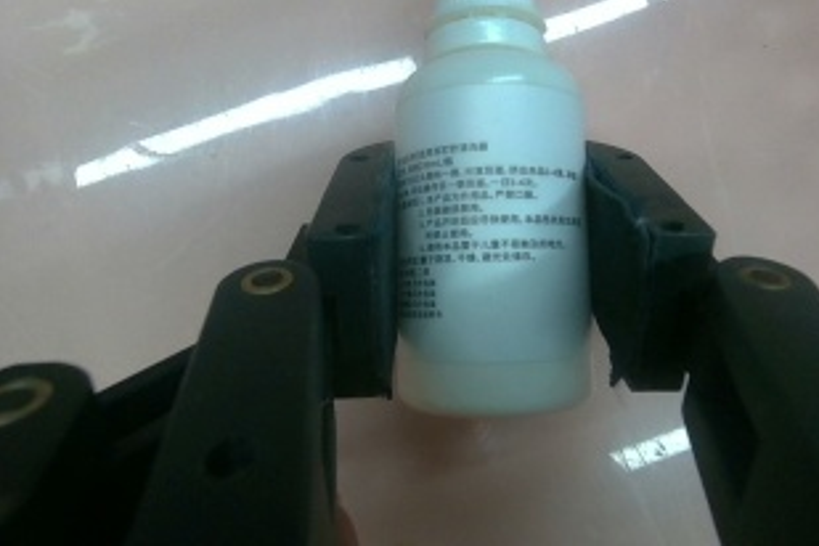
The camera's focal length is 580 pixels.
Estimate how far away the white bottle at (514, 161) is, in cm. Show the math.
Actual span ≈ 2.7 cm
Opposite edges: (399, 163), (584, 161)
Span in the image = √((584 − 399)² + (163 − 161)²) = 185 px
Depth = focal length × actual span ÷ span in the image = 580 × 2.7 ÷ 185 = 8.5 cm
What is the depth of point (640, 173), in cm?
8.4
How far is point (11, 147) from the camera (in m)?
0.11
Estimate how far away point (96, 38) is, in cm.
10.9
